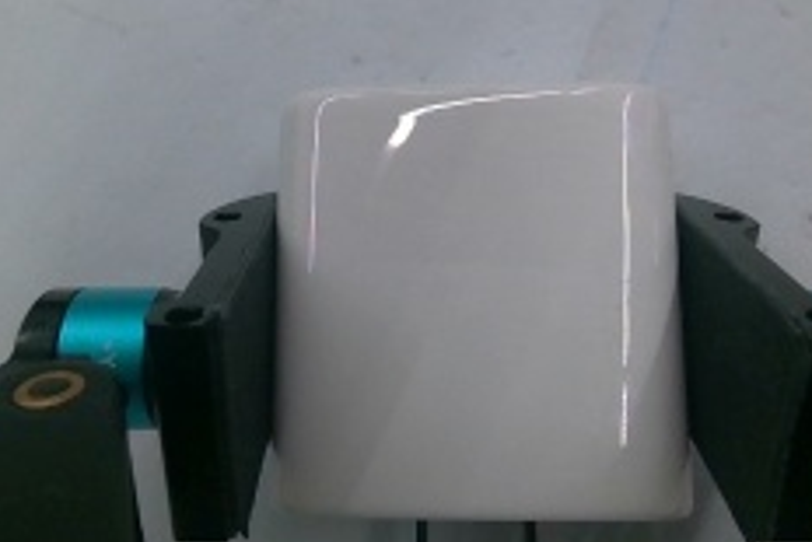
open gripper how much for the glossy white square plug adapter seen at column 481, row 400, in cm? 4.1 cm
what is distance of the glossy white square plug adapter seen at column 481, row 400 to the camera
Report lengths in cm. 7.5 cm
